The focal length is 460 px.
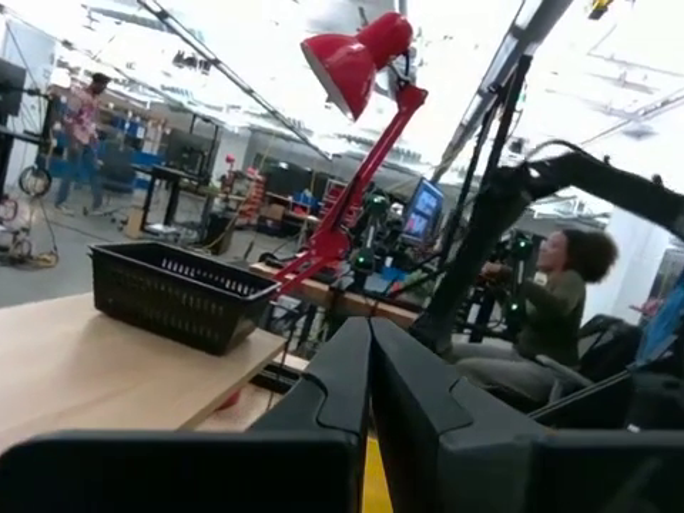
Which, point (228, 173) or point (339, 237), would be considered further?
point (228, 173)

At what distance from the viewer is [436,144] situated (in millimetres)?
4156

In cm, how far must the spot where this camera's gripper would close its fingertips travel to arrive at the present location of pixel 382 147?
54.0

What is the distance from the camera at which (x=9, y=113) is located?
3.352m

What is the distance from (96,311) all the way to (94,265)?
4.2 centimetres

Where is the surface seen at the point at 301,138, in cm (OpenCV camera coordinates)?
(-41.4, -119.2, 468.7)

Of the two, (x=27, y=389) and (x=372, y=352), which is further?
(x=27, y=389)

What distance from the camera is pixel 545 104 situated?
3770 millimetres

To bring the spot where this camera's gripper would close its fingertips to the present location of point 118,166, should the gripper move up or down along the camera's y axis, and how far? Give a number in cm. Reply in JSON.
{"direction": "up", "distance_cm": 92.6}

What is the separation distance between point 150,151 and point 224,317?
186.24 inches

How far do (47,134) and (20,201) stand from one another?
58.4 centimetres

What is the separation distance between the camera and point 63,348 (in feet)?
1.068

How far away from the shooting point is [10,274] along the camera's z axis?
115.88 inches

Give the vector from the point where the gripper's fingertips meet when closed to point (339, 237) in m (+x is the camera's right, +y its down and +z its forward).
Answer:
(-0.011, -0.046, 0.520)

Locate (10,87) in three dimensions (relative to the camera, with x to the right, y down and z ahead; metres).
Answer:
(-2.435, -1.241, 3.315)

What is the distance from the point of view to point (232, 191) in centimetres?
467.7

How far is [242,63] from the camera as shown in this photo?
180.69 inches

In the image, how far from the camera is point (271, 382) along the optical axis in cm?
70.3

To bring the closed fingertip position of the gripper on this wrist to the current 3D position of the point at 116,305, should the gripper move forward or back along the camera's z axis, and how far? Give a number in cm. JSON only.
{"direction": "forward", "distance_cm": 30.4}

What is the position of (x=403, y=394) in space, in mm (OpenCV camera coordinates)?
(10, 22, 73)

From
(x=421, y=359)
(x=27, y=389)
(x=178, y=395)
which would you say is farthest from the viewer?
(x=178, y=395)

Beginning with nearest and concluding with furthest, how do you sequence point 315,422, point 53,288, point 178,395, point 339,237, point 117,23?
point 315,422, point 178,395, point 339,237, point 53,288, point 117,23

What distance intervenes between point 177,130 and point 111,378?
477.4 cm

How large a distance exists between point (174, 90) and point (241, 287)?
4695mm

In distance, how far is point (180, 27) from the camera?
431.5 cm

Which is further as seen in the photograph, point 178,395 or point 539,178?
point 539,178

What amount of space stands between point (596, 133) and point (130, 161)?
4.261 metres
